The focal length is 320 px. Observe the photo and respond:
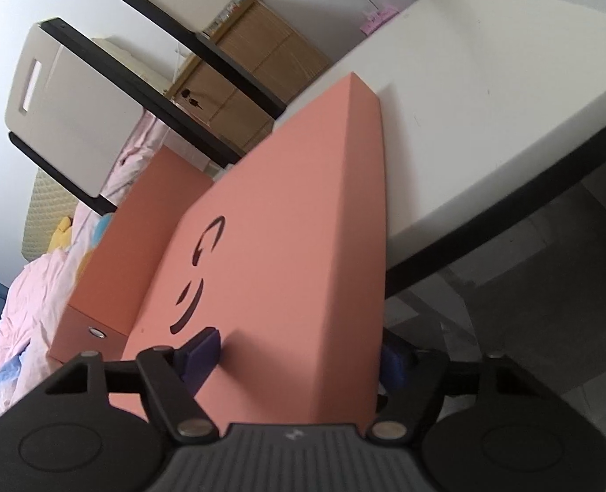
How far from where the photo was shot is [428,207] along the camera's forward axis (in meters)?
0.165

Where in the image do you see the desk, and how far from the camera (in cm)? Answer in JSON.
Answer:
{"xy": [499, 103], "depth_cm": 15.8}

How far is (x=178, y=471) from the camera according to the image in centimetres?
4.2

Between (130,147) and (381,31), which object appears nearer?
(381,31)

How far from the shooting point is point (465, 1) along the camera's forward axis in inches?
10.00

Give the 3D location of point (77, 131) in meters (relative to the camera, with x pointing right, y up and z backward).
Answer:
(-0.451, 0.236, -0.520)

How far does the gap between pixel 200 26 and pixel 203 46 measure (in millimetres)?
34

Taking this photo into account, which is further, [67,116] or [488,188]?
[67,116]

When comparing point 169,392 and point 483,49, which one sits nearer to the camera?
point 169,392

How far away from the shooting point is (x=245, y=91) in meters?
0.458

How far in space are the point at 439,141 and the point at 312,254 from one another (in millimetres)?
116

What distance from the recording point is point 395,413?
61mm

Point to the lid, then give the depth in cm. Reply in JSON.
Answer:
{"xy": [283, 244], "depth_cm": 15.9}

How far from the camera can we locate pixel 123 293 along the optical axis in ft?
1.112

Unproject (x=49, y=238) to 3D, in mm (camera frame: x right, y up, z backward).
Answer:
(-1656, 64, -1683)

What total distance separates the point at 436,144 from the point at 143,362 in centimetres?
19.0

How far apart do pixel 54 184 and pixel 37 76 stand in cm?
134.2

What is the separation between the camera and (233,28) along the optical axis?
2.494 feet

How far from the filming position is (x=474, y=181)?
150mm
